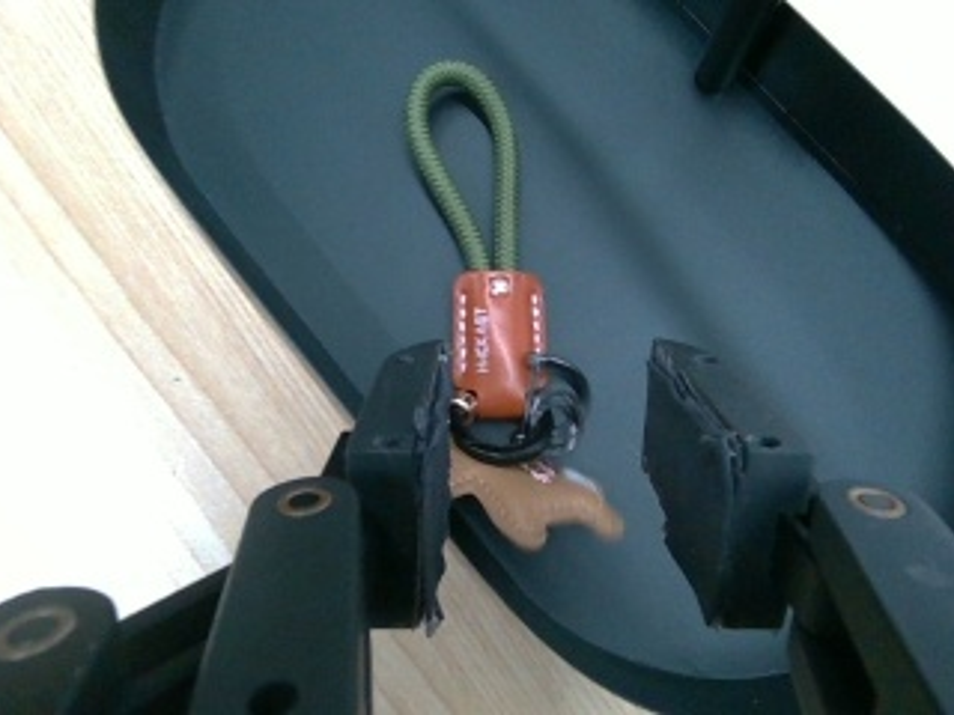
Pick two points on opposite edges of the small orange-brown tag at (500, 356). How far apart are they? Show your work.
Real size ≈ 4.0 cm
Edges: (500, 272), (500, 418)
Size in pixels = 418 - 272 = 146 px
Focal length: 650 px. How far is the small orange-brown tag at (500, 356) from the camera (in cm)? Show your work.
Depth = focal length · real size / size in pixels = 650 · 4.0 / 146 = 17.8 cm
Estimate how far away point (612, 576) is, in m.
0.18
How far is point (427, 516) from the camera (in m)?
0.08
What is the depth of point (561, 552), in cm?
17.8
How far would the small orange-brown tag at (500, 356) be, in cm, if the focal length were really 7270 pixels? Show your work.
Depth = focal length · real size / size in pixels = 7270 · 4.0 / 146 = 199.2 cm
